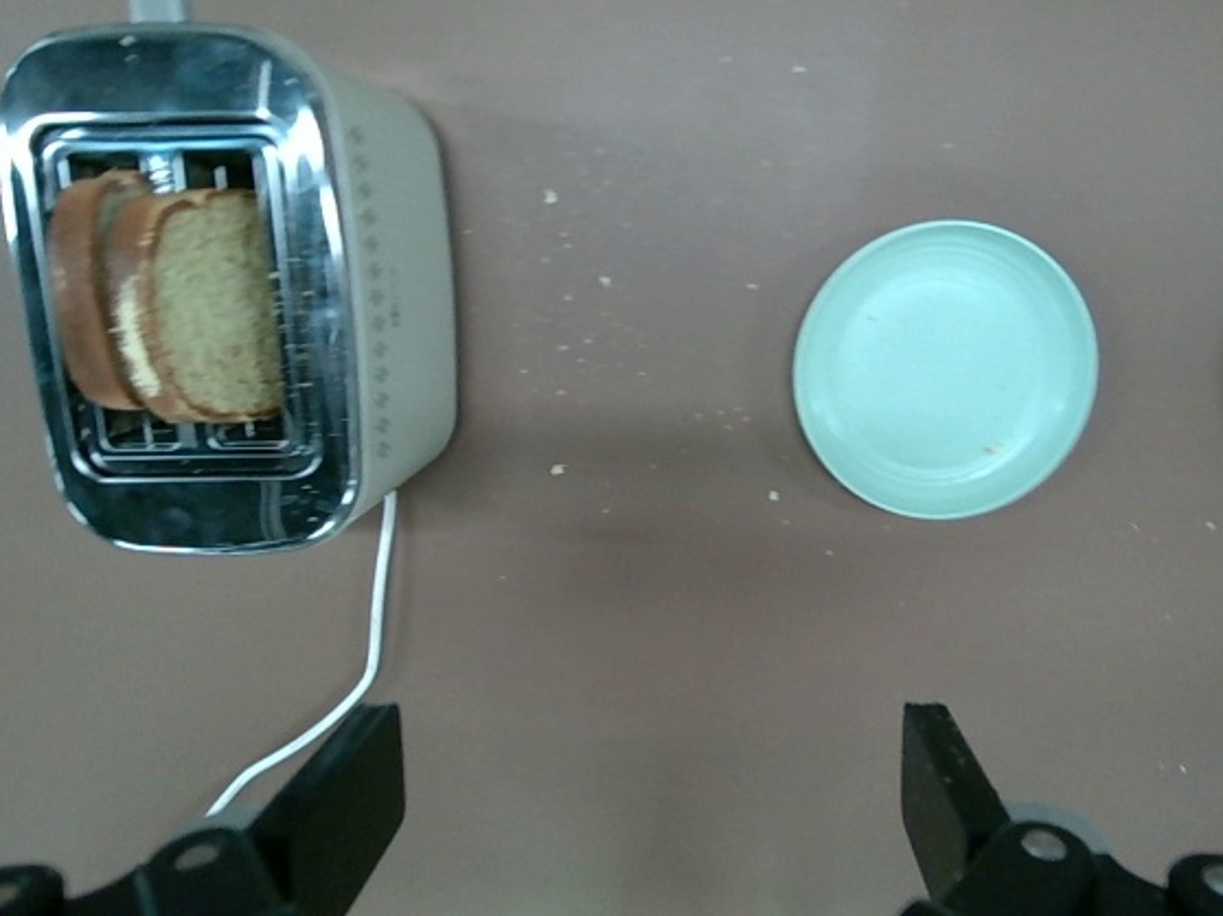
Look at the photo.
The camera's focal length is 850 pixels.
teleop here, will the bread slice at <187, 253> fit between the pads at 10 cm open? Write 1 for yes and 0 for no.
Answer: 1
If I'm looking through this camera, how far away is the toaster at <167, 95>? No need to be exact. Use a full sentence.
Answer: The distance from the camera to the toaster at <167, 95> is 37 cm.
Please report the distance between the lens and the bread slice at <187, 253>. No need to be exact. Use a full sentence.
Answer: The estimated depth of the bread slice at <187, 253> from the camera is 36 cm.
